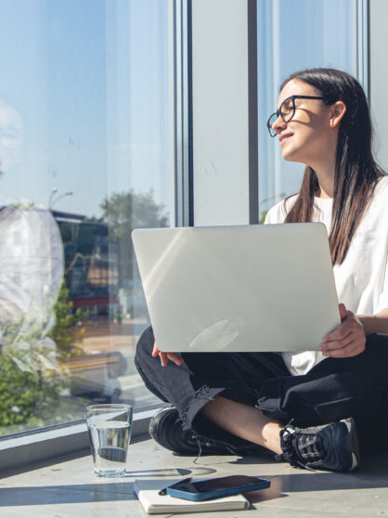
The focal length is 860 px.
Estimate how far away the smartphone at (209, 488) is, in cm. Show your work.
Edge pixels: (160, 492), (270, 484)
Actual size across the view: about 19.8 cm
Size in the image = sqrt((270 - 160)^2 + (492 - 484)^2) = 110 px
Distance = focal length * actual size / size in the image = 860 * 19.8 / 110 = 154.8 cm
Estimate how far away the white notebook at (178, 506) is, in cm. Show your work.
Edge pixels: (137, 498), (246, 498)
Actual size across the view: about 18.9 cm
Size in the image = 246 - 137 = 109 px
Distance = focal length * actual size / size in the image = 860 * 18.9 / 109 = 149.1 cm
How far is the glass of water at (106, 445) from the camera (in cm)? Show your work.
Edge pixels: (109, 403), (109, 477)
Actual size across the view: about 15.5 cm
Size in the image = 477 - 403 = 74 px
Distance = focal length * actual size / size in the image = 860 * 15.5 / 74 = 180.1 cm
